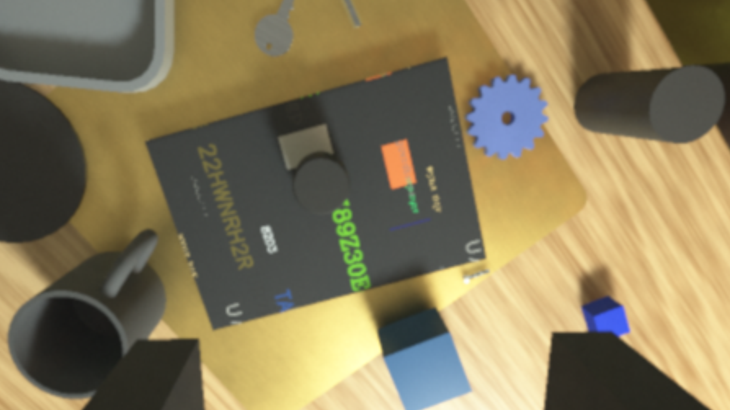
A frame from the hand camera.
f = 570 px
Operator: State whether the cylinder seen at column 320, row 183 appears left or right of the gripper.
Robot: left
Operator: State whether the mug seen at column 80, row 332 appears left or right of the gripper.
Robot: left
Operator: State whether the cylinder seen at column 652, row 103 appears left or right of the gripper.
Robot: right
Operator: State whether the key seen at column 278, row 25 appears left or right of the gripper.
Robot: left
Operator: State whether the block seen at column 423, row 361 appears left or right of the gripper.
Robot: right
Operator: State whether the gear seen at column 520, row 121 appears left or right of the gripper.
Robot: right
